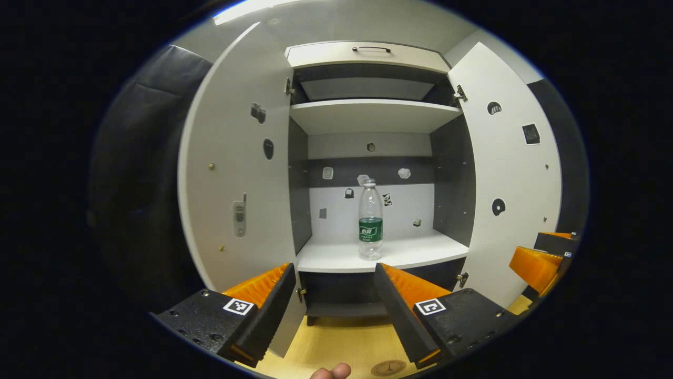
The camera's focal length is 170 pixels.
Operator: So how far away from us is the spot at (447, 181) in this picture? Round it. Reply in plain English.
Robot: The z-distance from the camera to the spot at (447, 181) is 0.48 meters.
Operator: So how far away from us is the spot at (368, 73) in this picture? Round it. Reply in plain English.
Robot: The z-distance from the camera to the spot at (368, 73) is 0.38 meters.
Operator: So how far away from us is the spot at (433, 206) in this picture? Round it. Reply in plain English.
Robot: The z-distance from the camera to the spot at (433, 206) is 0.59 meters.
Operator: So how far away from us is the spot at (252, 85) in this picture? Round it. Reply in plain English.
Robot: The z-distance from the camera to the spot at (252, 85) is 0.18 meters.
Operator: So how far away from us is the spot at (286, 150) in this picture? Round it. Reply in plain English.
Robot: The z-distance from the camera to the spot at (286, 150) is 0.34 meters.
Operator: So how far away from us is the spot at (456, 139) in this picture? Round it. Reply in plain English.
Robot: The z-distance from the camera to the spot at (456, 139) is 0.39 meters.
